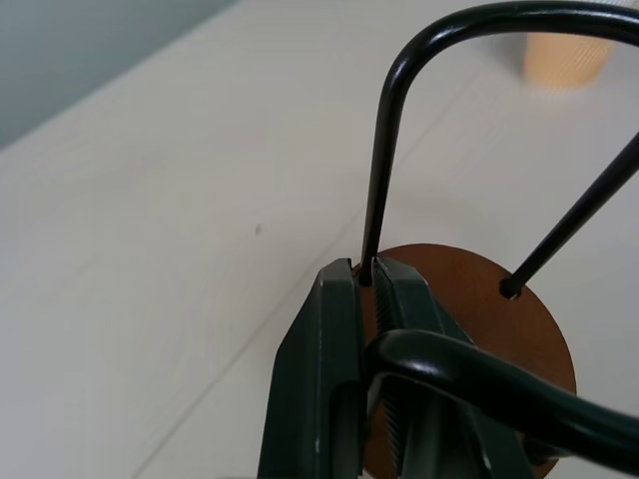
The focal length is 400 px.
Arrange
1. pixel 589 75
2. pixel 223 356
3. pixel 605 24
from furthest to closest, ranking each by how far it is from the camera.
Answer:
pixel 589 75 → pixel 223 356 → pixel 605 24

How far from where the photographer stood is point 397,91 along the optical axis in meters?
0.072

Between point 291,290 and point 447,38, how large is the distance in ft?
0.683

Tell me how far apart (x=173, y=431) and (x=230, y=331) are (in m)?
0.064

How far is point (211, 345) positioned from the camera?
0.808 feet

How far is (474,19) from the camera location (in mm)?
65

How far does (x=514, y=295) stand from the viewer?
0.118 metres

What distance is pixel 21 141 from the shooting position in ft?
1.512

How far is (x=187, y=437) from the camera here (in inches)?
8.46

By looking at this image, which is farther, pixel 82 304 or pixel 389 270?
pixel 82 304

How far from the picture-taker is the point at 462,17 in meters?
0.065

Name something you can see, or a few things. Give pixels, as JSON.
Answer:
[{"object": "disc", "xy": [469, 300]}]

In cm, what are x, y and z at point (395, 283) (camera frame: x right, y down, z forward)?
(1.5, 0.8, 7.6)

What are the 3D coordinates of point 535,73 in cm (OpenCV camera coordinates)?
(17.1, -13.4, 30.7)

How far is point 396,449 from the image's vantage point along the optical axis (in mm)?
72

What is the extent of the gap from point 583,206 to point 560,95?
0.975 ft

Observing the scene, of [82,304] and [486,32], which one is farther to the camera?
[82,304]
